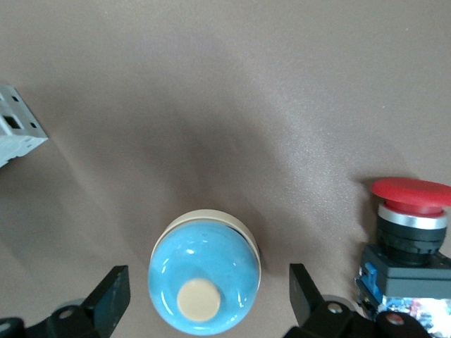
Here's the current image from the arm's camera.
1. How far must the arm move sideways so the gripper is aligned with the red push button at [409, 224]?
95 millimetres to the right or so.
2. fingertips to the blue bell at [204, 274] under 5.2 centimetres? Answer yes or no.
yes
